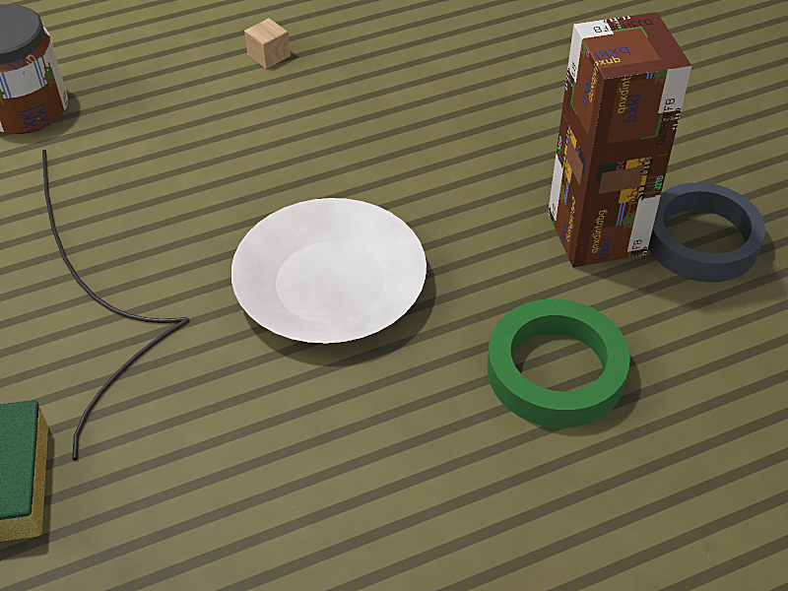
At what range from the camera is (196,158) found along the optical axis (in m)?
1.056

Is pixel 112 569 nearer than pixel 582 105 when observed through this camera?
Yes

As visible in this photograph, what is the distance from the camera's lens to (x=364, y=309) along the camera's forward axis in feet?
3.037

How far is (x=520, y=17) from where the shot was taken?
47.22 inches

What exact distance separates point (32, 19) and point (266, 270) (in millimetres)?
342

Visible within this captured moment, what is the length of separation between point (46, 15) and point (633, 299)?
716 millimetres

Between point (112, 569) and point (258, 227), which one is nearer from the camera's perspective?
point (112, 569)

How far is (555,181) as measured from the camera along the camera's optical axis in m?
0.965

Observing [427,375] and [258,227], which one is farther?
[258,227]

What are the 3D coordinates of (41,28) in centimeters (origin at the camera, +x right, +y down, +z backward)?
(-33.0, -25.1, -103.4)

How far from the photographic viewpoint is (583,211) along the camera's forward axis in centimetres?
90.7

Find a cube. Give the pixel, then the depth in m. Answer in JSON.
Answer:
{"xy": [267, 43], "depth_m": 1.123}

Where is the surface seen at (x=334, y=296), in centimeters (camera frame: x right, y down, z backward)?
(-5.0, 0.1, -93.5)

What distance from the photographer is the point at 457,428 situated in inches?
33.55

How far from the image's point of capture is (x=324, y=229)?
98.0cm

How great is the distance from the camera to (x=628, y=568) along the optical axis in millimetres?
774

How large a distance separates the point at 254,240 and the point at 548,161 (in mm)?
294

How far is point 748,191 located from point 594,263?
177 mm
